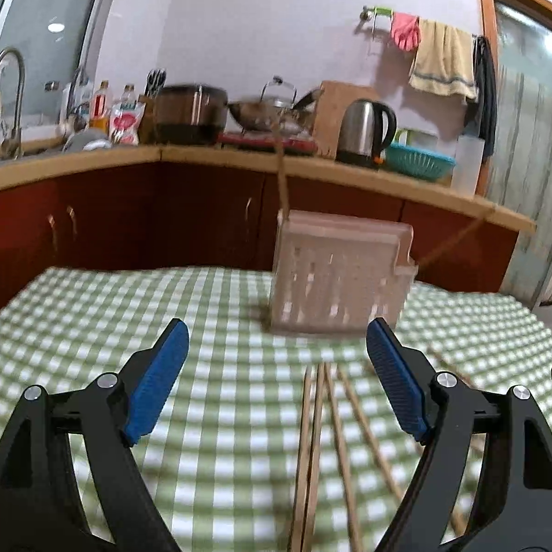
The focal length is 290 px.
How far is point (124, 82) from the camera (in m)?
1.109
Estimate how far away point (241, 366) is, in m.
0.293
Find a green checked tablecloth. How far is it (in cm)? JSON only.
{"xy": [94, 321], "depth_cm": 30.8}
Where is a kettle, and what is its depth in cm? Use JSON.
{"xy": [366, 132], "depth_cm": 81.3}
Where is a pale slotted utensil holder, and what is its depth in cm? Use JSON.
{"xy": [334, 275], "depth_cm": 31.8}
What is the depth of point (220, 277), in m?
0.487
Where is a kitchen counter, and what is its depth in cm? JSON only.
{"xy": [232, 155], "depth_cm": 73.8}
